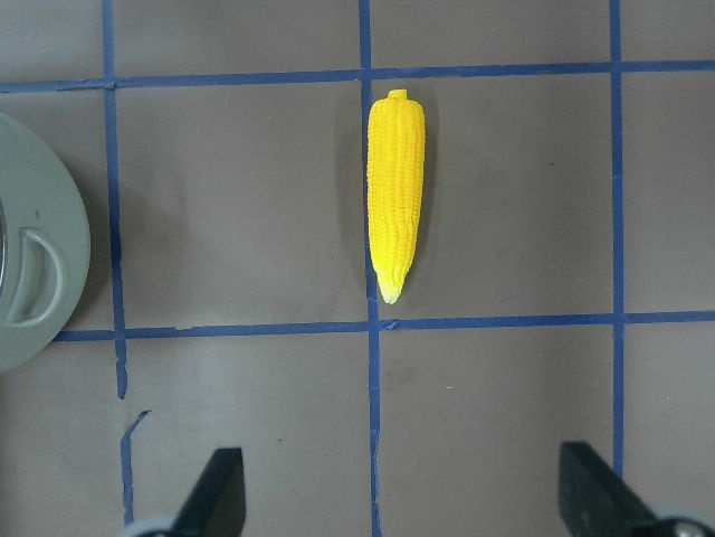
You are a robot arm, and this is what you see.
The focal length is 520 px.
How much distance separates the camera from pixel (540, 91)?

0.486 m

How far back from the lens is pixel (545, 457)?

0.506 m

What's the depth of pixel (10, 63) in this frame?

0.485 m

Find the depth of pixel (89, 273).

0.496 m

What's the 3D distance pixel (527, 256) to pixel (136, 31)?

0.425 m

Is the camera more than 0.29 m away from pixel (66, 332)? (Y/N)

Y

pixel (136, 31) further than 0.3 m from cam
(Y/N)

Y

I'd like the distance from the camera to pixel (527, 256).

0.495 m

